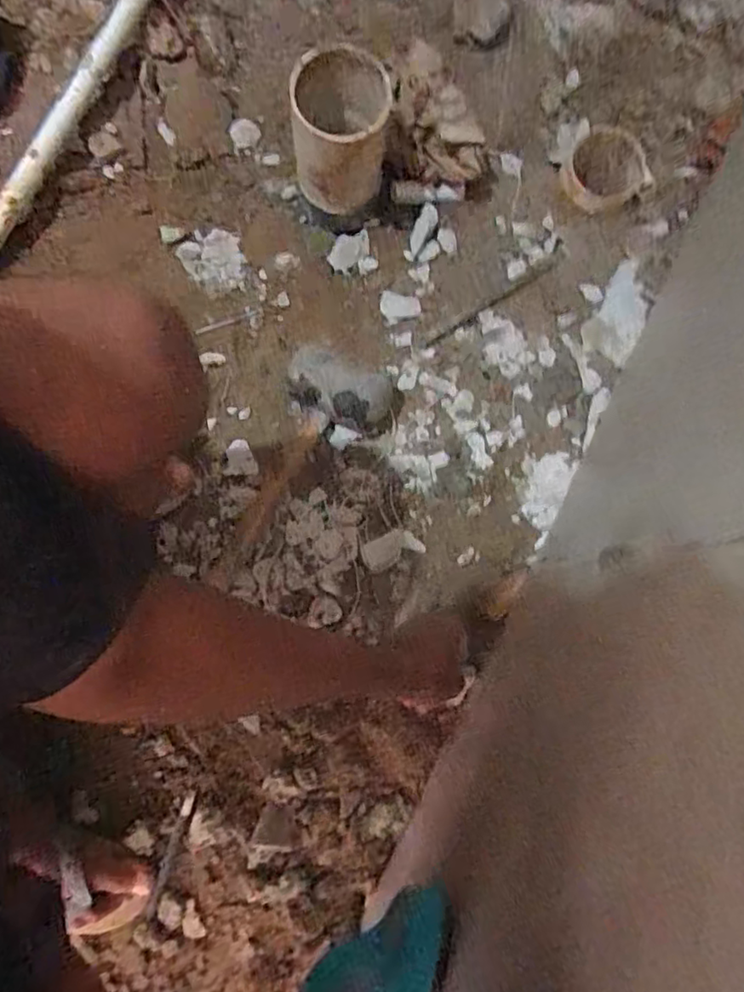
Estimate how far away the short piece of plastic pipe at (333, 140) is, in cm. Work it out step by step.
Opposite edges: (335, 43), (348, 217)
Physical size: about 17.6 cm
Size in the image = sqrt((348 - 335)^2 + (217 - 43)^2) = 174 px
Focal length: about 620 px
Distance = focal length * physical size / size in the image = 620 * 17.6 / 174 = 62.7 cm
